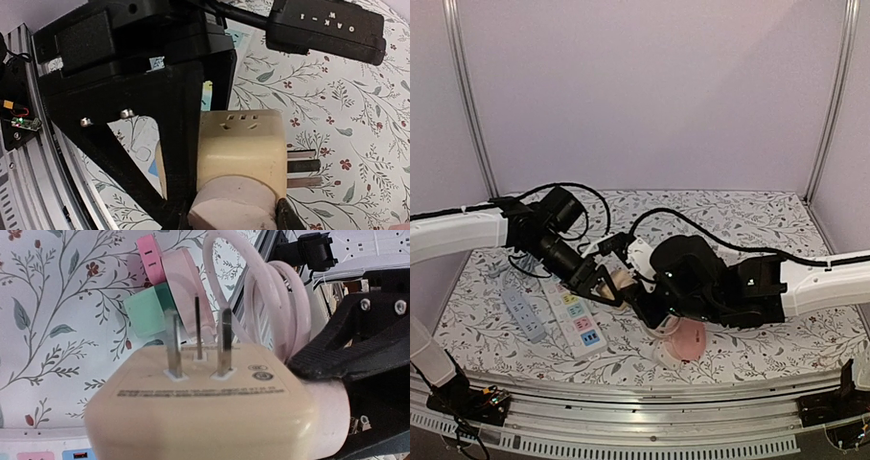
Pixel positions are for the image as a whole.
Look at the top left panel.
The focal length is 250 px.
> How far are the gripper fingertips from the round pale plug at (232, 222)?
Around 1.3 centimeters, I'd say.
